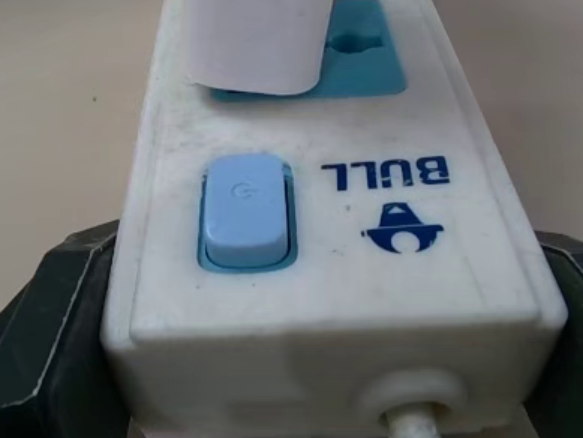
how far away is the point at (251, 32) from the camera in this shot
I need it in millimeters. Roughly is fine.
=> ~84 mm
What's the distance from my viewpoint to the point at (414, 353) (millimeters)? Roughly is fine.
=> ~71 mm
Tell me the distance from the viewpoint to the point at (189, 432). I need it in millimeters. Roughly is fine.
=> ~81 mm
